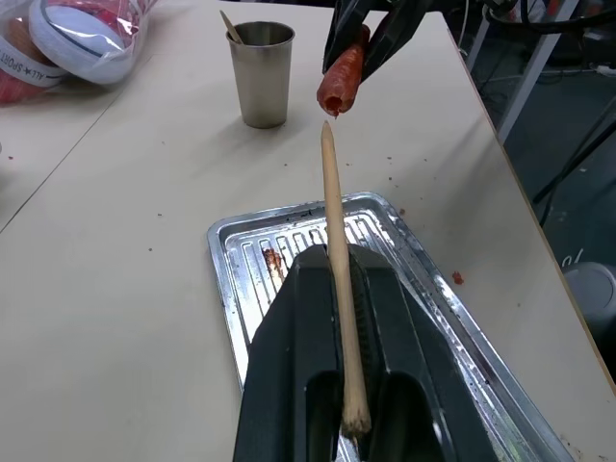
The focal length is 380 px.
- far object pixel x=517, y=259 vs pixel x=141, y=28: pixel x=141, y=28
- est. distance pixel x=561, y=327 to the wooden skewer near x=338, y=280: 23 centimeters
- cup (x, y): x=262, y=73
